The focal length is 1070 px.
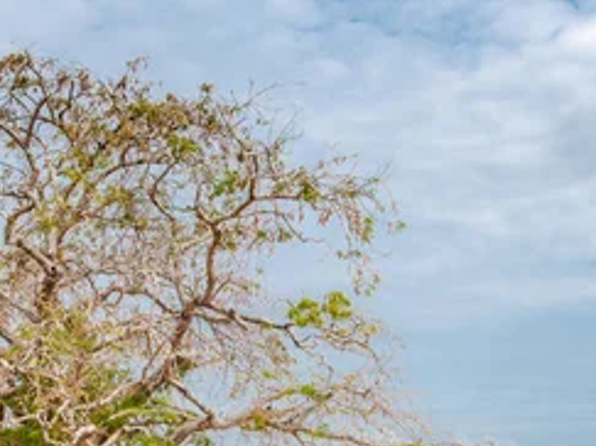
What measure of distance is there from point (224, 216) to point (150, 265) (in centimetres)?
82

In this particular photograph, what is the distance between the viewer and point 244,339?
936 centimetres

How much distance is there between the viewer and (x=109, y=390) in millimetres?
8519

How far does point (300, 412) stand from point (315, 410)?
0.12 meters

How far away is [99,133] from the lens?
947 centimetres

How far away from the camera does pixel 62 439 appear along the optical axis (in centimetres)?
795

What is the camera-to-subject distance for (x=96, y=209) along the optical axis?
9.39 m

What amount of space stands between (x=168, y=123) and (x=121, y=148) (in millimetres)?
496

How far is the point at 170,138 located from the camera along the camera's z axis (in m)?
9.29

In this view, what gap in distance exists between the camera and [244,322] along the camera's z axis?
9.24 meters

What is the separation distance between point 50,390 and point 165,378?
1423 mm

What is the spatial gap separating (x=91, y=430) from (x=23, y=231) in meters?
2.59

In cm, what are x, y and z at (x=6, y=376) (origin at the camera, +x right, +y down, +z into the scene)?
(-232, 122, 830)

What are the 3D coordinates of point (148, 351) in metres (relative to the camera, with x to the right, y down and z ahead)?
(-1.26, 1.08, 8.85)

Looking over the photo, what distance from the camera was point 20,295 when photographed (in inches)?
365

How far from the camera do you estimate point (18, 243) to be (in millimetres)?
9113

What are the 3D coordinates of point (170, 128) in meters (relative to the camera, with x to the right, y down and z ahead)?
(-1.11, -0.81, 9.31)

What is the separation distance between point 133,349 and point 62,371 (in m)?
1.05
